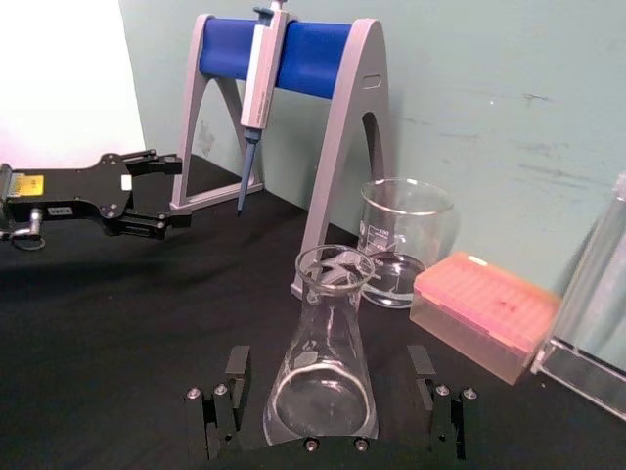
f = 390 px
**Question:** If I'm looking through this camera, how far away is the spot at (559, 152)? Report lengths in inches.
**Answer:** 13.2 inches

**Question:** Is the spot at (498, 213) further back in the scene than the spot at (558, 99)?
**Answer:** Yes

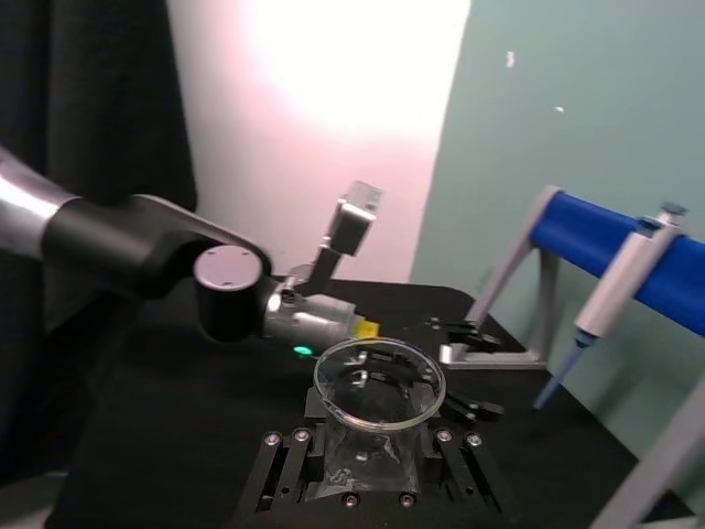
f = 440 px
**Question:** If I'm looking through this camera, how far away is the spot at (248, 409)? Report lengths in inches.
**Answer:** 18.6 inches

**Question:** Is the spot at (514, 310) further back in the scene than the spot at (311, 62)?
**Answer:** No

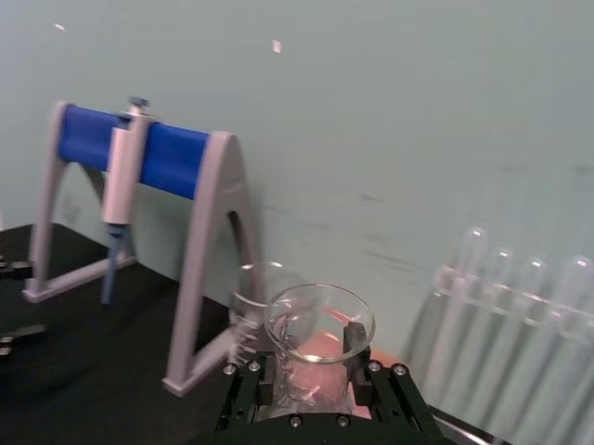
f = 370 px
**Question:** If I'm looking through this camera, how far away is the spot at (22, 200)? Report lengths in inches.
**Answer:** 33.2 inches

**Question:** Is the spot at (171, 306) further back in the scene than the spot at (336, 87)?
**Answer:** Yes

